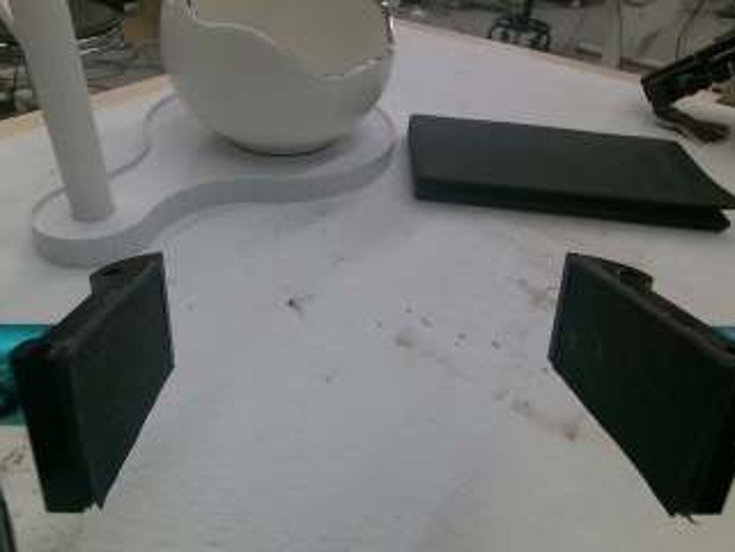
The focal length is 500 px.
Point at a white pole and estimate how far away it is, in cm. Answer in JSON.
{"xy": [60, 83], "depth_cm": 20.3}
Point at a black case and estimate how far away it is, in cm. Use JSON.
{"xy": [508, 166], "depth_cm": 30.1}
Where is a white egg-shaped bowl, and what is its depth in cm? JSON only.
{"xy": [279, 63], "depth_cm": 24.1}
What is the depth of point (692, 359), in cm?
6.7
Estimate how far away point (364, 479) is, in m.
0.162
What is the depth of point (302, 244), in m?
0.258
